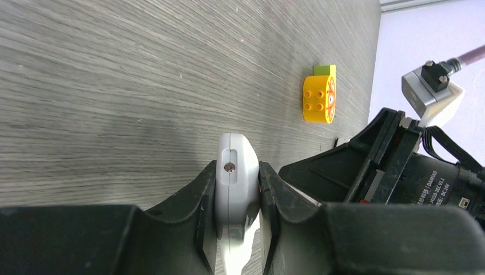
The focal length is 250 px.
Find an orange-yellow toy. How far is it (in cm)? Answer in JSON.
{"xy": [320, 82], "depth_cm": 31.6}
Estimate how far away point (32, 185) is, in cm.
10.9
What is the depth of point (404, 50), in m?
0.707
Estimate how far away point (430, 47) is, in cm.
67.0
